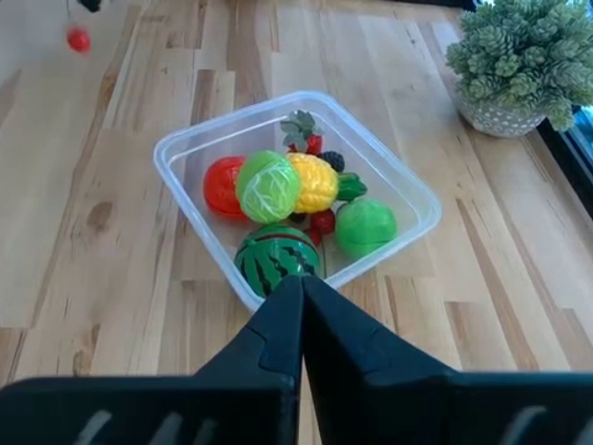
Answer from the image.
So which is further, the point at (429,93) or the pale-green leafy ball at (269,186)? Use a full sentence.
Between the point at (429,93) and the pale-green leafy ball at (269,186), the one lying at greater depth is the point at (429,93).

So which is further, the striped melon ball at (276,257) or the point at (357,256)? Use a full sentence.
Between the striped melon ball at (276,257) and the point at (357,256), the one lying at greater depth is the point at (357,256).

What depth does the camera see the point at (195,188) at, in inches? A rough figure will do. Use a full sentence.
Measured from the camera, the point at (195,188) is 15 inches away.

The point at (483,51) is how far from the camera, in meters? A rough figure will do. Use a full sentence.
The point at (483,51) lies at roughly 0.43 meters from the camera.

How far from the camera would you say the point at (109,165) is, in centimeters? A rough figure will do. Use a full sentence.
From the viewpoint of this photo, the point at (109,165) is 38 centimeters away.

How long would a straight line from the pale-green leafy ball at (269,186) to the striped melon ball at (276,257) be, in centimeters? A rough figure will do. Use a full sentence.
Taking depth into account, the pale-green leafy ball at (269,186) and the striped melon ball at (276,257) are 5 centimeters apart.

